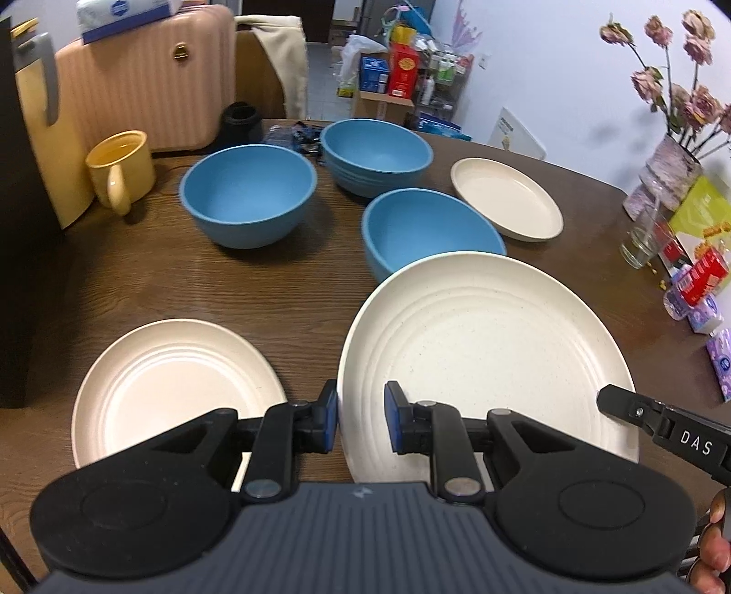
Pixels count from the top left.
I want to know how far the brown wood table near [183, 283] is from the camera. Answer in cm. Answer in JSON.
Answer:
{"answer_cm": 32.7}
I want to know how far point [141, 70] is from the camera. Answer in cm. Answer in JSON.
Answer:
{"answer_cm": 31.3}
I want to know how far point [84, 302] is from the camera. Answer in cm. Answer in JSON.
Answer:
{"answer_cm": 28.9}
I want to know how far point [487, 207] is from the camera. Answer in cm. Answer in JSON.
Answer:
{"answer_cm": 48.9}
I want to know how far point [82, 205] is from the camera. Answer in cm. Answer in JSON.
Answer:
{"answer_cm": 34.7}
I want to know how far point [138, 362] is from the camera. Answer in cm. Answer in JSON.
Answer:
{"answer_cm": 25.6}
